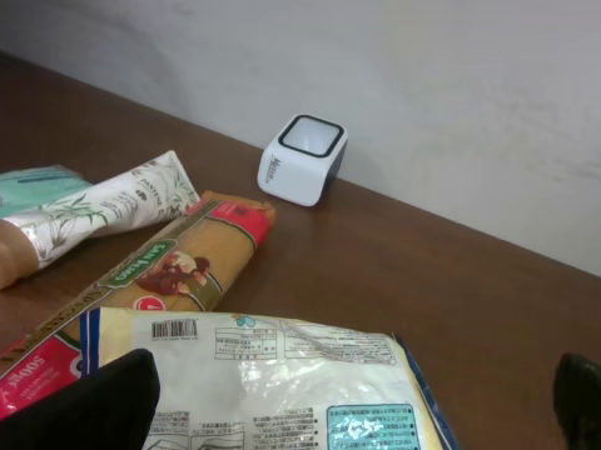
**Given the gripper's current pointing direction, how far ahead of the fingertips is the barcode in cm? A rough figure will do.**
13 cm

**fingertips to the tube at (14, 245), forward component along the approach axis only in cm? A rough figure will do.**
19 cm

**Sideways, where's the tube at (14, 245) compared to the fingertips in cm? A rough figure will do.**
Left 25 cm

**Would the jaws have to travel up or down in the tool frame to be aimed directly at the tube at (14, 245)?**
Down

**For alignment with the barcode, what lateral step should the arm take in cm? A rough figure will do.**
Left 11 cm

